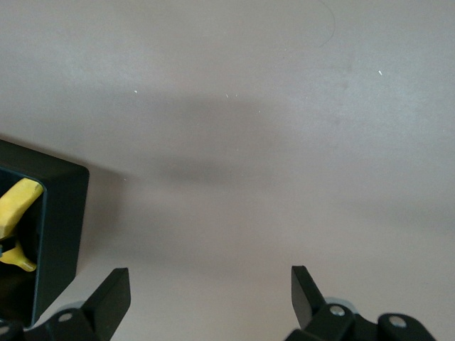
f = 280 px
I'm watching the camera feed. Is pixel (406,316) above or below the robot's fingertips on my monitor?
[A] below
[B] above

A

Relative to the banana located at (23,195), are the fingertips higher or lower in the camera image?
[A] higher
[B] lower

B

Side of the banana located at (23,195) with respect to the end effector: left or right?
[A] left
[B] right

A

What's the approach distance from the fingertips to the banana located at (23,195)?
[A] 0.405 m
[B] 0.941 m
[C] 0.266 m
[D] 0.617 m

C

